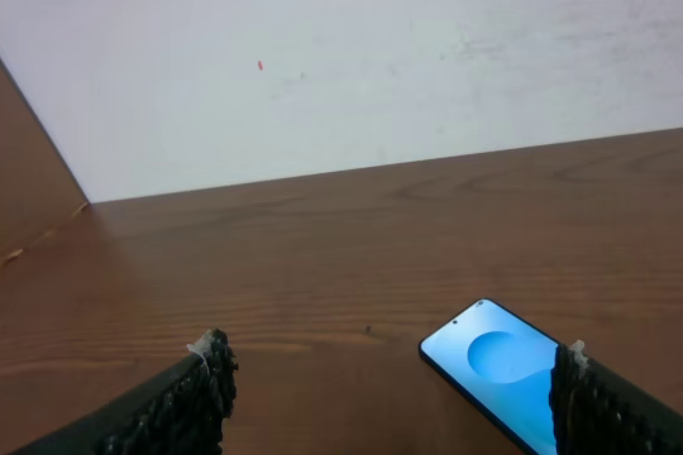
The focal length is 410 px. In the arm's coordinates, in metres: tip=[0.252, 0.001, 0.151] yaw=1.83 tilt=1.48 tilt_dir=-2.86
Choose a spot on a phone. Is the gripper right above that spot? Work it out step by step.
Phone: at (491, 354)
Going straight down, the gripper lands: below the image
Offset right in the image ≈ 0.043 m
Offset up in the image ≈ 0.131 m
Image right, in the arm's axes = (cos(yaw), sin(yaw)) = (cos(1.83), sin(1.83)) = (-0.256, 0.967)
Image up, in the arm's axes = (-sin(yaw), cos(yaw)) = (-0.967, -0.256)
Move = offset right × image right + offset up × image up = 0.043 × (-0.256, 0.967) + 0.131 × (-0.967, -0.256) = (-0.138, 0.008) m
Goal = tip + move = (0.252, 0.001) + (-0.138, 0.008) = (0.114, 0.009) m
Length of the move = √((-0.138)² + 0.008²) = 0.138 m
Lined up (within 0.02 m)? 0.138 ≥ 0.02, so no
